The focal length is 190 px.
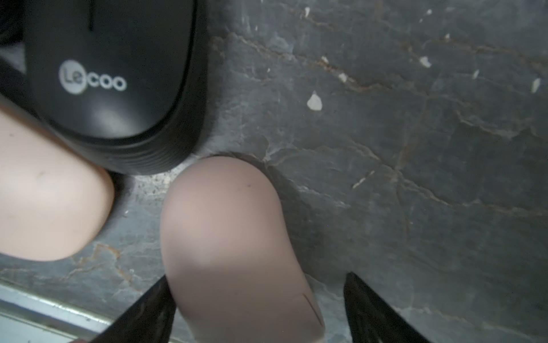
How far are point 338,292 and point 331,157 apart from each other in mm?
77

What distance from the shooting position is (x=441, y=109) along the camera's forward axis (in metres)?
0.098

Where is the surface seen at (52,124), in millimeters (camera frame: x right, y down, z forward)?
(-72, -15, 66)

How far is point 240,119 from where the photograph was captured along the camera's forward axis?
0.313ft

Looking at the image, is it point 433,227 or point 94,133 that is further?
point 433,227

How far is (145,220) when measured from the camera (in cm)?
10.4

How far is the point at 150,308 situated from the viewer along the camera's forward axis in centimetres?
7.3

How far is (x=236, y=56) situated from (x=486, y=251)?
0.175 m

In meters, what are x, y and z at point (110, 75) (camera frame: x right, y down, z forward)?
(-0.050, -0.029, 0.063)

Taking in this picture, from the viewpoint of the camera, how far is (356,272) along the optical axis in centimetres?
11.4

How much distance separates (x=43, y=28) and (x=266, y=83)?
0.078 metres

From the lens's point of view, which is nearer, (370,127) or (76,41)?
(76,41)

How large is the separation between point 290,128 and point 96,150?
0.262 ft

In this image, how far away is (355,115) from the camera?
0.097 m

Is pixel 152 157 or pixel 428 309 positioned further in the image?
pixel 428 309

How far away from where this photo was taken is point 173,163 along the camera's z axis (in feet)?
0.282

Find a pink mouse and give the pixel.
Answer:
[234,237]

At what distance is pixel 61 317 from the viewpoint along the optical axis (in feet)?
0.371
